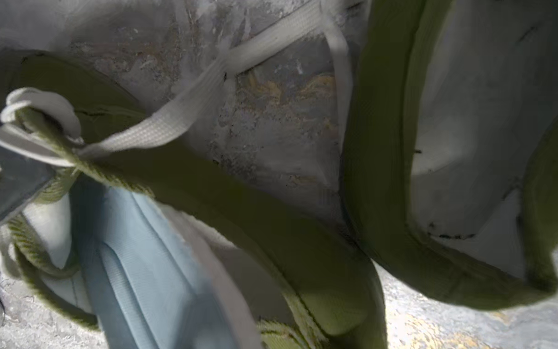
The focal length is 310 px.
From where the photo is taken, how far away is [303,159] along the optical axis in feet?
0.58

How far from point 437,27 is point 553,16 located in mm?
73

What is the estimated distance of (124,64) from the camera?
0.608 feet

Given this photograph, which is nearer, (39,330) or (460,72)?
(460,72)

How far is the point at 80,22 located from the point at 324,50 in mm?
156

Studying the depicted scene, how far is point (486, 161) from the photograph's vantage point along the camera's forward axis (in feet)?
0.51

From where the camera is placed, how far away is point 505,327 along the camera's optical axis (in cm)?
17.1

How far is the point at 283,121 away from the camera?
0.577 feet

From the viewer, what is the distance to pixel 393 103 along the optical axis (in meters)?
0.12

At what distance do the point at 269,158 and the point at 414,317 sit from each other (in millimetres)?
108

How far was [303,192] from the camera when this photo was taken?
0.18 metres

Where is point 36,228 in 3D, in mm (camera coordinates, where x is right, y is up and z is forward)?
(-92, -19, 101)

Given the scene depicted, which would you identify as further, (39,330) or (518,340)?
(39,330)

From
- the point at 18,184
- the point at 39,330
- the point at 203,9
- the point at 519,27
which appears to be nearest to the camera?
the point at 18,184

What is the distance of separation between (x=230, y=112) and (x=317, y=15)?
0.205 feet

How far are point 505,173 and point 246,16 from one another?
13.9cm

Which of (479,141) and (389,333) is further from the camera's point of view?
(389,333)

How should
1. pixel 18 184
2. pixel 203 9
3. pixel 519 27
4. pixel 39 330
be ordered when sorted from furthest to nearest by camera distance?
pixel 39 330 → pixel 203 9 → pixel 519 27 → pixel 18 184

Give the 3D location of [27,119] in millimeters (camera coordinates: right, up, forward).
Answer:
(-88, 19, 95)

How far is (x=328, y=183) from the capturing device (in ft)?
0.57

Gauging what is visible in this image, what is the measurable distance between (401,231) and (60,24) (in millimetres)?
230

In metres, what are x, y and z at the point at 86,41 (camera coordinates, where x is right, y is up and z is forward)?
(-0.126, 0.082, 0.187)

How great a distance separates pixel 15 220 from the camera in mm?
96
